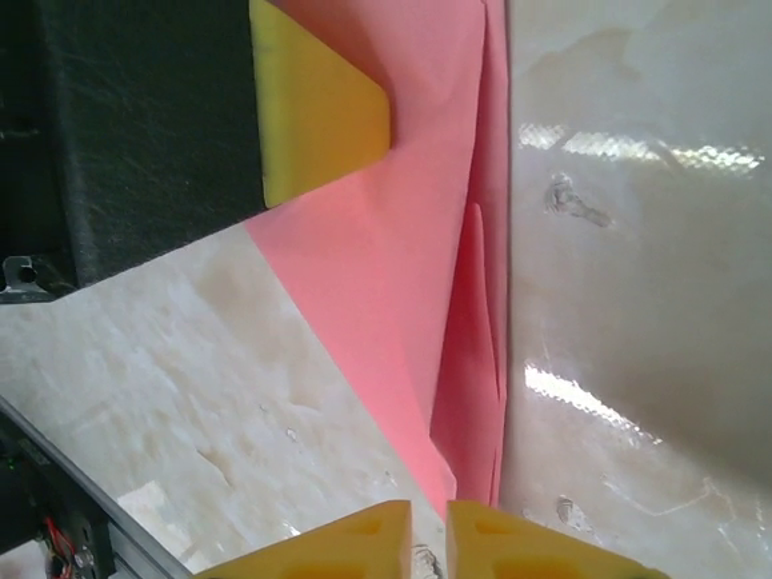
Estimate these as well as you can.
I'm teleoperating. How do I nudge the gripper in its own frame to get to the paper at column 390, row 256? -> left 0.010 m; up 0.030 m; forward 0.060 m
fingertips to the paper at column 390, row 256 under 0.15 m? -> yep
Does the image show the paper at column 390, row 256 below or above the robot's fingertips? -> above
